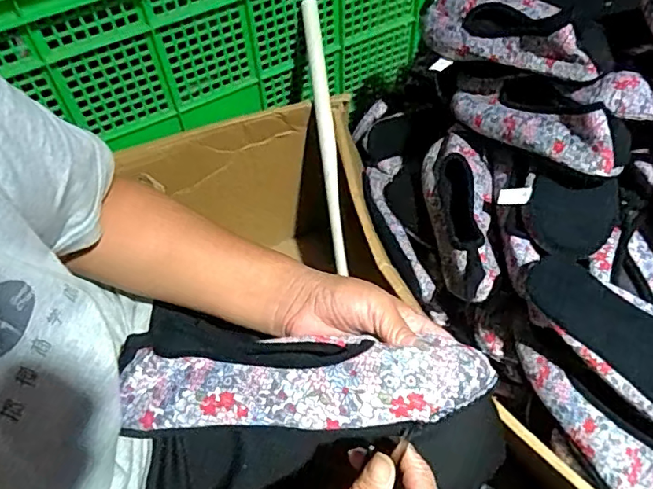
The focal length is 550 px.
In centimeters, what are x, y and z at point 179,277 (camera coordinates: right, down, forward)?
(-12.0, 2.7, 44.5)

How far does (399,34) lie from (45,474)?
0.878 meters

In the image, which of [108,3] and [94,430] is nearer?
[94,430]

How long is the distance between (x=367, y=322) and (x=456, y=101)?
42.1 cm

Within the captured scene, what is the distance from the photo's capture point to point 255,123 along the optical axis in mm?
821

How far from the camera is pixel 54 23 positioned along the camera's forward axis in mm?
667

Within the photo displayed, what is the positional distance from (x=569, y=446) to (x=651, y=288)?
19.1 centimetres

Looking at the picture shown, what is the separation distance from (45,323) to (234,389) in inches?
4.72

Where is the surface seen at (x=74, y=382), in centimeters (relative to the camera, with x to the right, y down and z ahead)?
(-15.2, 8.3, 32.9)

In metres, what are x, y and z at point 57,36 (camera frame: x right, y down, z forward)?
(-0.335, -0.259, 0.678)

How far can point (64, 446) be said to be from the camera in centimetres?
32.2

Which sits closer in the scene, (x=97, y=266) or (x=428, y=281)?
(x=97, y=266)

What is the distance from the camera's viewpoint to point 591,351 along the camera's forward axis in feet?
1.749

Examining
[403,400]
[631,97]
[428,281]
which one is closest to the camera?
[403,400]

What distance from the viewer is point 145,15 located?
707 millimetres

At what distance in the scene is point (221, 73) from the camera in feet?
2.734

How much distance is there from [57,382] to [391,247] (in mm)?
460

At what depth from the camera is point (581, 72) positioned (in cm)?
58.4

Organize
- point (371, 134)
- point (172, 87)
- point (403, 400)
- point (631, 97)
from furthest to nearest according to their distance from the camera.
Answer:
point (371, 134)
point (172, 87)
point (631, 97)
point (403, 400)

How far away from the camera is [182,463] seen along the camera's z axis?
1.429 ft

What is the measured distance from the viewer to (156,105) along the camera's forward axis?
81.3cm

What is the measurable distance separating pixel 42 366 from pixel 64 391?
2.1cm
